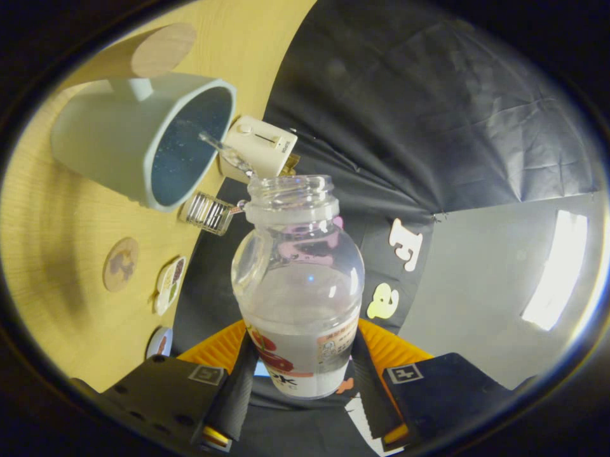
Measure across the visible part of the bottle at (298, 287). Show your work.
True size ≈ 6.1 cm
Edges: (232, 287), (363, 287)
Size in pixels = 363 - 232 = 131 px
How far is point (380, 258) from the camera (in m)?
1.146
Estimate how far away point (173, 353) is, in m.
0.589
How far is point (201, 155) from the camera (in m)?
0.107
